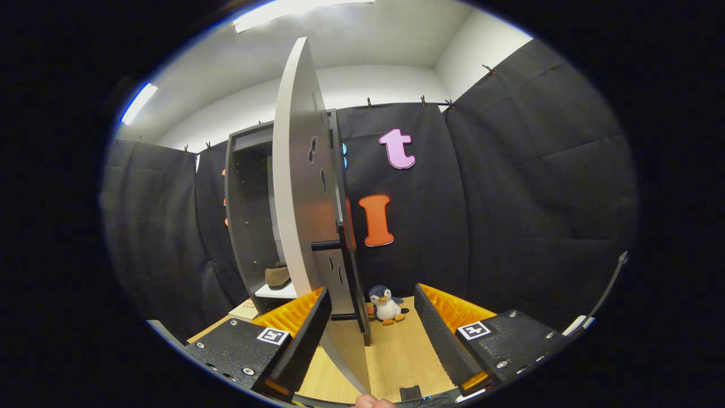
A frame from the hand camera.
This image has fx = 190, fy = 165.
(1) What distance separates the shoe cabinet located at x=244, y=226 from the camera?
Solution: It's about 51.9 cm away.
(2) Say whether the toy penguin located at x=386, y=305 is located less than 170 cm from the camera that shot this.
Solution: Yes.
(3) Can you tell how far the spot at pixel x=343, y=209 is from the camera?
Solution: Around 45.1 cm.
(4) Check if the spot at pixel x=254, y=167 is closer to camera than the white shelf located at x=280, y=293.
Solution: No.
